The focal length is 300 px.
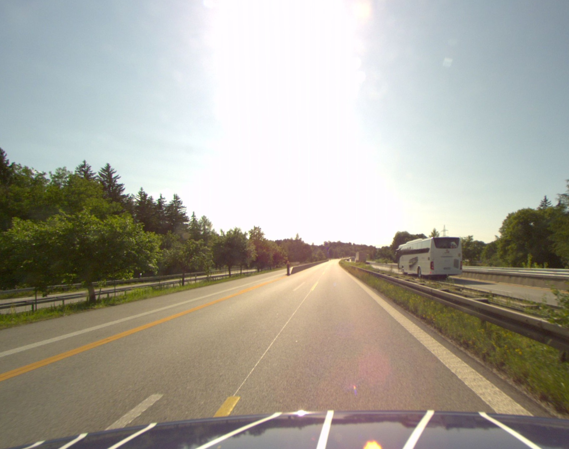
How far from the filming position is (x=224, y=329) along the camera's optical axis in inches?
292

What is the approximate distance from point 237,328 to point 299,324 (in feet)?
5.10

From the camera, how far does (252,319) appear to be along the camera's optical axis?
8471mm

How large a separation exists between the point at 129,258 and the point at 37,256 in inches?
123

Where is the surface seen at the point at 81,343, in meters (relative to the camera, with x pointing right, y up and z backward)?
(-4.29, -2.60, -6.85)

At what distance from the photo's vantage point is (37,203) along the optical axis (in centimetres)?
4465

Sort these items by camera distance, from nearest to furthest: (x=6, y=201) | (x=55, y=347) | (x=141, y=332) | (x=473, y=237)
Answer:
(x=55, y=347)
(x=141, y=332)
(x=473, y=237)
(x=6, y=201)

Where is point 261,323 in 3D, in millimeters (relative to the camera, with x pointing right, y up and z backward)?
(-574, -2678, -7881)

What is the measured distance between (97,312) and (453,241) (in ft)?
72.9

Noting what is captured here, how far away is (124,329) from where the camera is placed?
8.05m

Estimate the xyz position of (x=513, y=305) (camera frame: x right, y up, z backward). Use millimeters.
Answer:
(9073, -3144, -10137)

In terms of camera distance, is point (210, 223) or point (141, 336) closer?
point (141, 336)

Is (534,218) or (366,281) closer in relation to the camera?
(366,281)

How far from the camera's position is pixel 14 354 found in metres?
6.35

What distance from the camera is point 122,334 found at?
7513 mm

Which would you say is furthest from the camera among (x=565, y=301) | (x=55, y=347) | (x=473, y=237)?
(x=473, y=237)

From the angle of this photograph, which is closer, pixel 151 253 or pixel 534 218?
pixel 151 253

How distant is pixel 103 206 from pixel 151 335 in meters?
42.5

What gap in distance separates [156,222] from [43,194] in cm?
3927

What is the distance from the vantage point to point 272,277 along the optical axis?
27.8 meters

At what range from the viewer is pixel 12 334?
826cm

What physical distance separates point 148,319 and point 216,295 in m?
5.92

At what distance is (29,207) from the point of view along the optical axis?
138 ft
